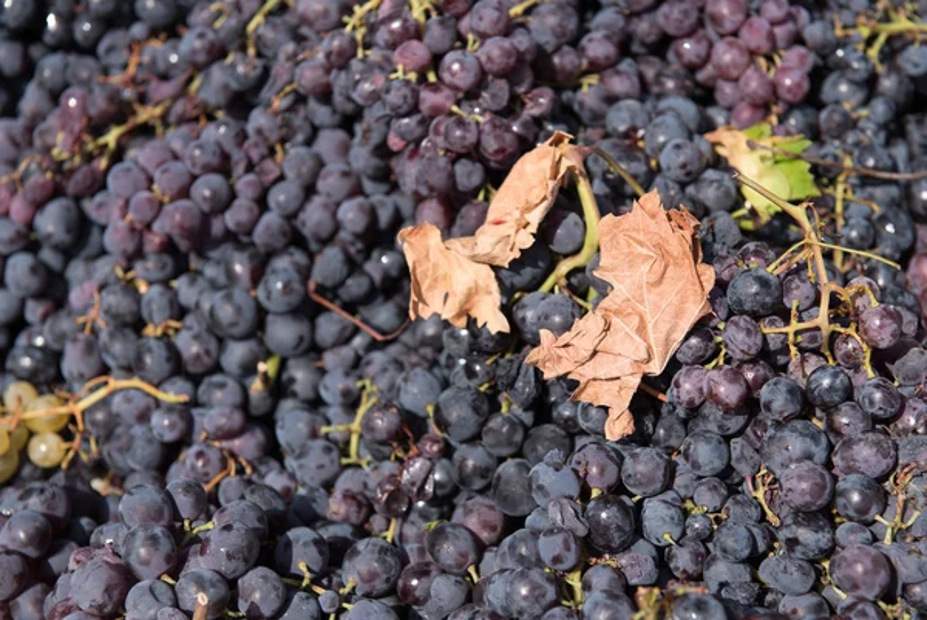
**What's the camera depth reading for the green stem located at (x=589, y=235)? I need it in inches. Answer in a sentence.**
The range from the camera to the green stem located at (x=589, y=235) is 17.8 in.

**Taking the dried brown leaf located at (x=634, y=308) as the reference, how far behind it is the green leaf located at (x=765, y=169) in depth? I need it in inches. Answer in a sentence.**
Measured from the camera, the green leaf located at (x=765, y=169) sits behind the dried brown leaf located at (x=634, y=308) by 2.6 in.

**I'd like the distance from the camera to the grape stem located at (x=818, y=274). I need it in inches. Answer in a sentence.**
Seen from the camera, the grape stem located at (x=818, y=274) lies at a depth of 16.9 in.

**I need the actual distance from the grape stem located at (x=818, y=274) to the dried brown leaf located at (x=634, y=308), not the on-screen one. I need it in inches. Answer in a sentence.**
The grape stem located at (x=818, y=274) and the dried brown leaf located at (x=634, y=308) sit about 2.3 in from each other.

